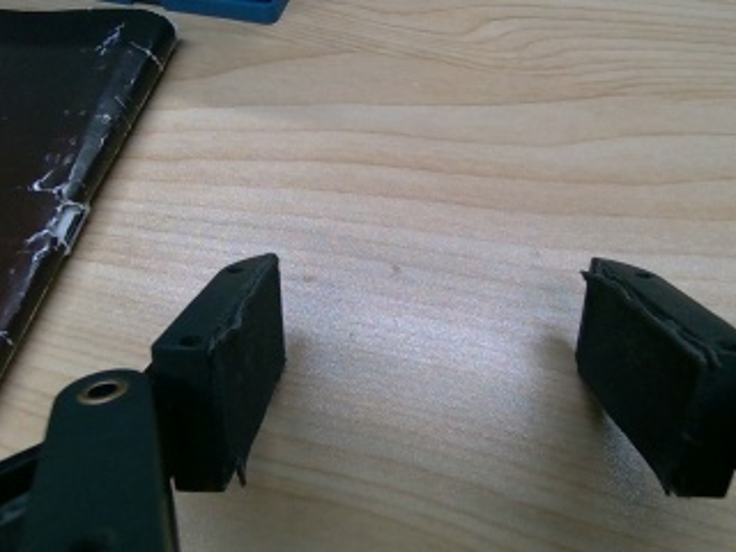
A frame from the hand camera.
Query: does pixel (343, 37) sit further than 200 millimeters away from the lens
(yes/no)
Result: No.
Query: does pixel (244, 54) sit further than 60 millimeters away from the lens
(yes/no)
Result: Yes.
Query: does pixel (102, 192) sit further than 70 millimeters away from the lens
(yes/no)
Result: Yes.
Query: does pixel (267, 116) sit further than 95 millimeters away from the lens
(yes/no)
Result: Yes.
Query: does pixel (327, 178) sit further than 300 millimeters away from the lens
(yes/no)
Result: No.
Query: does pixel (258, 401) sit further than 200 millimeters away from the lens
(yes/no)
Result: No.
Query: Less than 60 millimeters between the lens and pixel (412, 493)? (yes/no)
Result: No.
